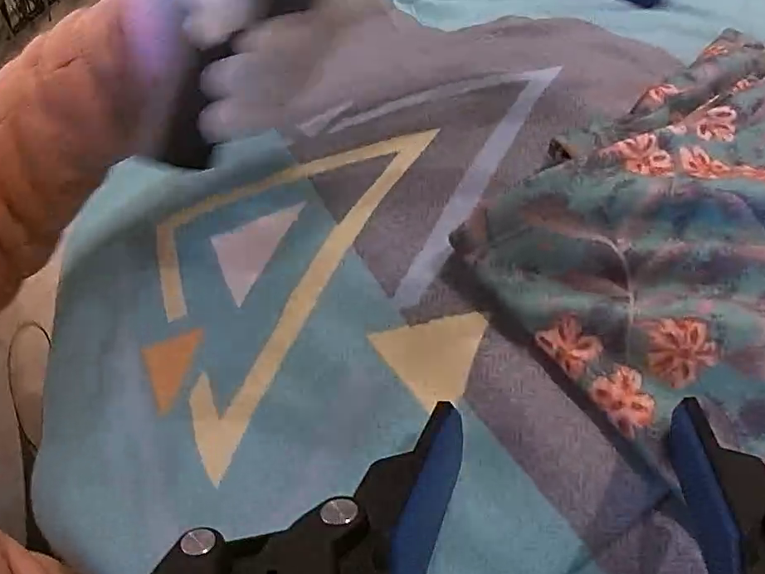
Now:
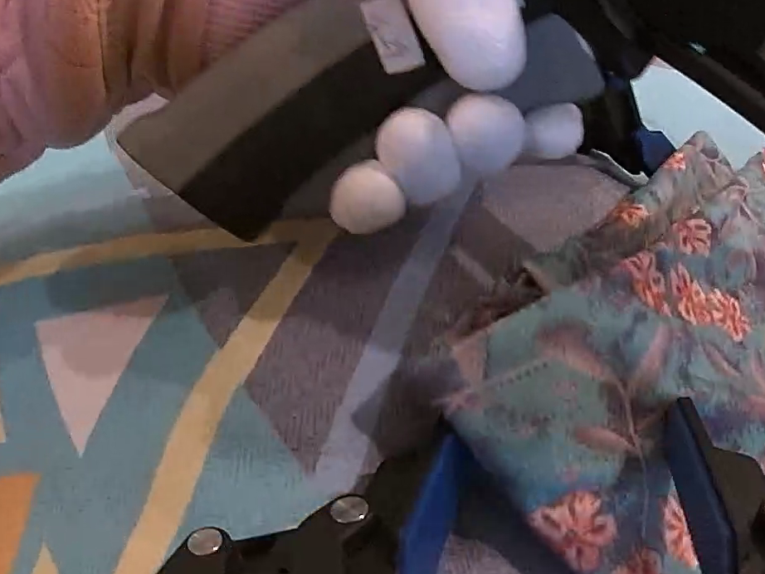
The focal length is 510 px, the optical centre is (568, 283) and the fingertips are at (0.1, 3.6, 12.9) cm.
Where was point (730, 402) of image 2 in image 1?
[726, 249]
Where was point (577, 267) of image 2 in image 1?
[603, 140]
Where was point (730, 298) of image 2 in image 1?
[764, 170]
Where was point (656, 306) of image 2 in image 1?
[654, 174]
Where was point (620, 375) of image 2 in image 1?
[605, 231]
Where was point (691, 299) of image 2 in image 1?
[711, 170]
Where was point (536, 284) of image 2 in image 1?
[568, 155]
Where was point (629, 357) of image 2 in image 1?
[612, 217]
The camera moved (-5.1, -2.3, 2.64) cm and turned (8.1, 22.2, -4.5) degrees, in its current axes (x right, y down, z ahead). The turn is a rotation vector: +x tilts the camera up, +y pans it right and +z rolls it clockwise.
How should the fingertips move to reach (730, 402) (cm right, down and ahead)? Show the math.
Match in image 1: (726, 249)
Lens distortion: small
With the camera's turn undone = (726, 249) rotated by (-8.1, -22.2, 4.5) degrees = (523, 326)
Disparity in x = 523 - 730 = -207 px
Pixels from centre = 523 - 568 = -45 px
Depth = (focal length · move right - pixels from centre · move ahead) / disparity = (510 · (-5.1) - (-45) · 2.64) / (-207) = (-2601 - (-118.8)) / (-207) = -2482.2 / (-207) = 12.0 cm
Right of the camera ≈ 4.0 cm
Down from the camera ≈ 3.0 cm
Offset = (right, down, depth) - fingertips = (4.0, 3.0, 12.0) - (0.1, 3.6, 12.9) = (3.9, -0.6, -0.9) cm
If I closed now, would that point be between the fingertips? maybe
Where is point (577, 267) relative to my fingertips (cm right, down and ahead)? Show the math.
Match in image 1: (603, 140)
Lens distortion: small
With the camera's turn undone = (603, 140) rotated by (-8.1, -22.2, 4.5) degrees = (410, 207)
Disparity in x = 410 - 577 = -167 px
Pixels from centre = 410 - 568 = -158 px
Depth = (focal length · move right - pixels from centre · move ahead) / disparity = (510 · (-5.1) - (-158) · 2.64) / (-167) = (-2601 - (-417.12)) / (-167) = -2183.88 / (-167) = 13.1 cm
Right of the camera = (x - centre x) · depth / focal length = (577 - 568) · 13.1 / 510 = 0.2 cm
Down from the camera = (y - centre y) · depth / focal length = (267 - 283) · 13.1 / 510 = -0.4 cm
Offset = (right, down, depth) - fingertips = (0.2, -0.4, 13.1) - (0.1, 3.6, 12.9) = (0.1, -4.0, 0.2) cm
If I closed now, would that point be between the fingertips? no
